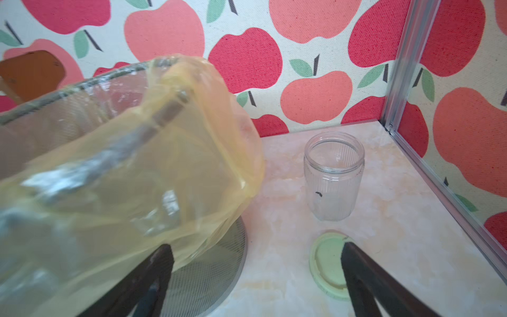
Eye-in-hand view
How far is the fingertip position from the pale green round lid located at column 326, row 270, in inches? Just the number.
8.8

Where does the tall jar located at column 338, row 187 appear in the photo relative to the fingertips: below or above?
Above

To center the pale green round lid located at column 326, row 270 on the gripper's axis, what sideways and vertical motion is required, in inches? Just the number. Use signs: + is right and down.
4.1, 6.7

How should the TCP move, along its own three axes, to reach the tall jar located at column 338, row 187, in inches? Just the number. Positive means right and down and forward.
4.4, 2.3, 5.2

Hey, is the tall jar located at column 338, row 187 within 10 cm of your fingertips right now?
No

